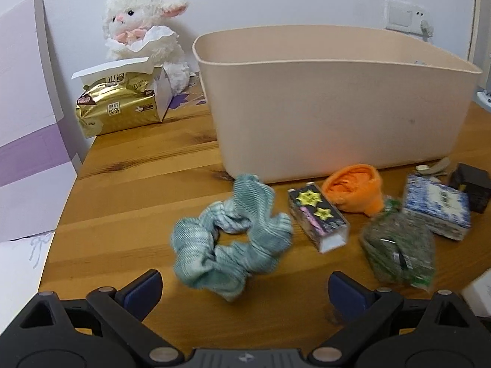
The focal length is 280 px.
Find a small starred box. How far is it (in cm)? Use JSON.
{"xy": [319, 218], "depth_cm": 19.1}
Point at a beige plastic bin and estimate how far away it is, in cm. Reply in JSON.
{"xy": [304, 101], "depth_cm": 18.3}
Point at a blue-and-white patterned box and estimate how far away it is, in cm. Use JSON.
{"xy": [443, 207], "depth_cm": 18.7}
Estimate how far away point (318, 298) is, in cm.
17.2
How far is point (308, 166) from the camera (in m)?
0.232
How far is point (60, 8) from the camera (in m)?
0.363
